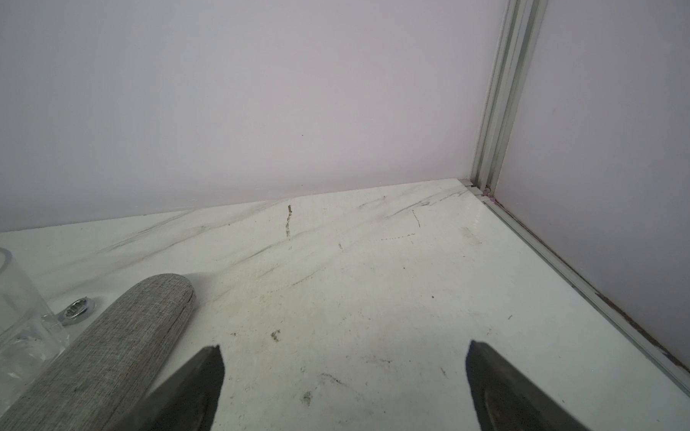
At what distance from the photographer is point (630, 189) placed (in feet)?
0.797

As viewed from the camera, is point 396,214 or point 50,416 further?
point 396,214

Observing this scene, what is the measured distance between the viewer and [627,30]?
230 mm

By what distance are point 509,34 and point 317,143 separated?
288mm

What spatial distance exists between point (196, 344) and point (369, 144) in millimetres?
320

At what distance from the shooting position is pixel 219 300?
9.91 inches

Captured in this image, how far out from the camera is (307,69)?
335 millimetres

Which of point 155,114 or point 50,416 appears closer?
point 50,416

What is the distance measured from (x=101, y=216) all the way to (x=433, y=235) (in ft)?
1.637

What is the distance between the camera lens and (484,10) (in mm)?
330

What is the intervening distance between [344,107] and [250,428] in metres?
0.344

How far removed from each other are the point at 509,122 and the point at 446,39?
0.463 ft

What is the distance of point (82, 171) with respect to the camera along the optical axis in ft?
1.184

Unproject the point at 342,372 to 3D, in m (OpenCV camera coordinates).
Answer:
(-0.002, 0.111, 0.197)

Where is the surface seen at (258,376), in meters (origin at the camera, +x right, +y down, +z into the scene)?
(-0.066, 0.114, 0.196)

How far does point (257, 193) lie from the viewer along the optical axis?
41.2 centimetres

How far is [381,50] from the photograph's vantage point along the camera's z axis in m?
0.336

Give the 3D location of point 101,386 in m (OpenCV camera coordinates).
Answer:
(-0.154, 0.101, 0.162)

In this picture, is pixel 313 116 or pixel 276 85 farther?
pixel 313 116

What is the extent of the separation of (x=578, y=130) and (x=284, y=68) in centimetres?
35.0

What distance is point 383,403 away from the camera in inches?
7.12

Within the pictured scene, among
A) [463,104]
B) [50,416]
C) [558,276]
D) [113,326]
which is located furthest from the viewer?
[463,104]

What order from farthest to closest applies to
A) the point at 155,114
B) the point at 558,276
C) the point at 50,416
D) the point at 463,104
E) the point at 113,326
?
1. the point at 463,104
2. the point at 155,114
3. the point at 558,276
4. the point at 113,326
5. the point at 50,416
